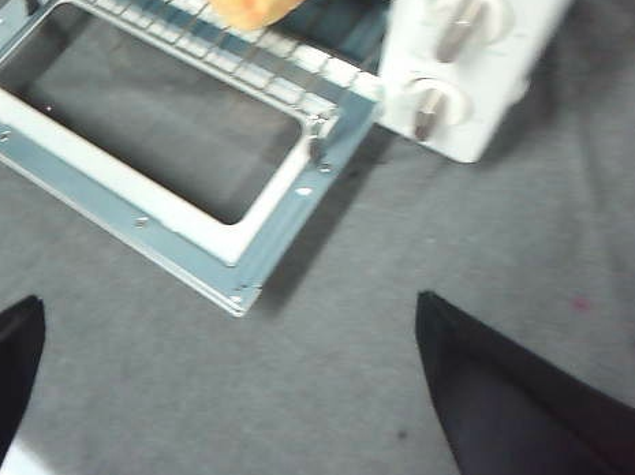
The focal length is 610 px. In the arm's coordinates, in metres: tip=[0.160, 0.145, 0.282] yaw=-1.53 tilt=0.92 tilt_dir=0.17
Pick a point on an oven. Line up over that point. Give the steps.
Oven: at (198, 134)
Going straight down, the gripper lands at: (304, 457)
Error right in the image ≈ -0.064 m
Error up in the image ≈ 0.218 m
Image right, in the arm's axes = (cos(yaw), sin(yaw)) = (cos(-1.53), sin(-1.53)) = (0.041, -0.999)
Image up, in the arm's axes = (-sin(yaw), cos(yaw)) = (0.999, 0.041)
Move = error right × image right + error up × image up = -0.064 × (0.041, -0.999) + 0.218 × (0.999, 0.041) = (0.215, 0.073) m
New position = tip + move = (0.160, 0.145) + (0.215, 0.073) = (0.375, 0.218) m
Distance to move = √(0.215² + 0.073²) = 0.227 m
Already lined up (within 0.02 m)? 0.227 ≥ 0.02, so no
